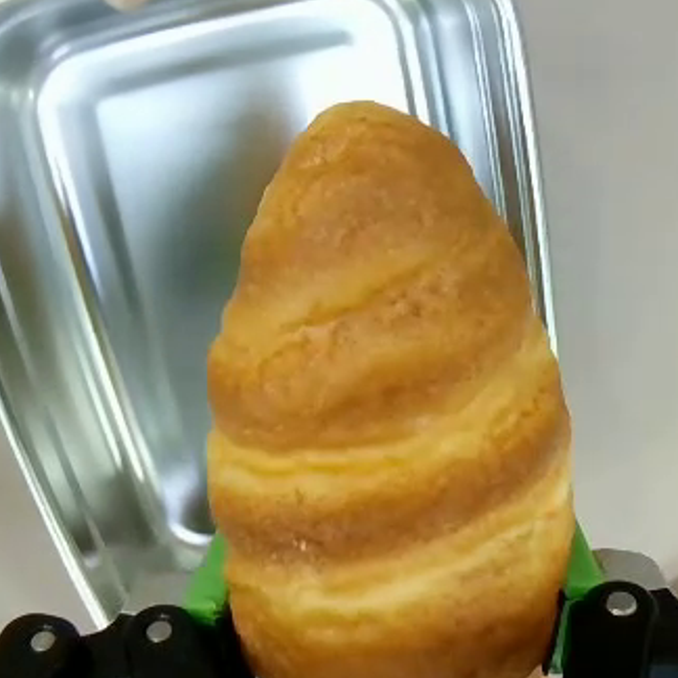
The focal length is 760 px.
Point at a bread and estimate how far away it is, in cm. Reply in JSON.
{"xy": [390, 444], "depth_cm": 9.7}
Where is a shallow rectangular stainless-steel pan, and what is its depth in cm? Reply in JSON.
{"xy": [101, 147], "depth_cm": 19.1}
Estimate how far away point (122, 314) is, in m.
0.210
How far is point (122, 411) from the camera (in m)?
0.218
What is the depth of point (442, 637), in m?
0.098
